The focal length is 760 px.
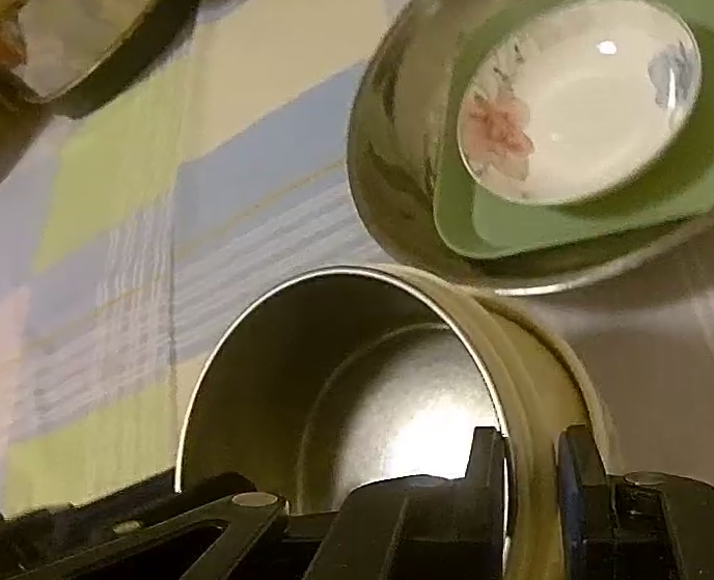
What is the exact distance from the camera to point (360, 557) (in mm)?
81

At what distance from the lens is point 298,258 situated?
0.38 m

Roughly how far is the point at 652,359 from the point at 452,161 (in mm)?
131

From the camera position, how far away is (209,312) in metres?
0.41

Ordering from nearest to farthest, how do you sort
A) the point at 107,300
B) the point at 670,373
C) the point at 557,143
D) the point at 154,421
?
the point at 670,373
the point at 557,143
the point at 154,421
the point at 107,300

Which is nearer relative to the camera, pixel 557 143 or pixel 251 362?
pixel 251 362

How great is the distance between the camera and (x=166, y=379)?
41.3 centimetres

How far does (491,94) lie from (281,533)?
0.26 meters

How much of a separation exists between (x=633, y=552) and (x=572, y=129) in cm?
24.0

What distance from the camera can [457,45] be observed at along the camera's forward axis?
0.35 m

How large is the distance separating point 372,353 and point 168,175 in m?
0.35

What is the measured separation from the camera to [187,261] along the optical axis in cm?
44.8

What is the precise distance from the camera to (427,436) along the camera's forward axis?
0.18 meters

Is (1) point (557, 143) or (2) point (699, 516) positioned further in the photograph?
(1) point (557, 143)

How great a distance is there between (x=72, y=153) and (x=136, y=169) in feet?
0.44

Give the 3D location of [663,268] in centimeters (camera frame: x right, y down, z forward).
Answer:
(10.7, -0.7, 25.7)

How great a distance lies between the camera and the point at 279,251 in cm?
39.5

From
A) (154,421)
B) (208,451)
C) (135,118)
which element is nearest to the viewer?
(208,451)

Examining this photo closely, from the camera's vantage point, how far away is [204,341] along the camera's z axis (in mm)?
404

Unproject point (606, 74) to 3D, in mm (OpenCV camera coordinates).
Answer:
(101, -90, 300)

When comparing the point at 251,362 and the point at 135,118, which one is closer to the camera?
the point at 251,362

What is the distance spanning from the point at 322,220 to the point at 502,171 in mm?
110

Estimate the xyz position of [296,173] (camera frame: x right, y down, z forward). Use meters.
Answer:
(-0.034, -0.062, 0.416)
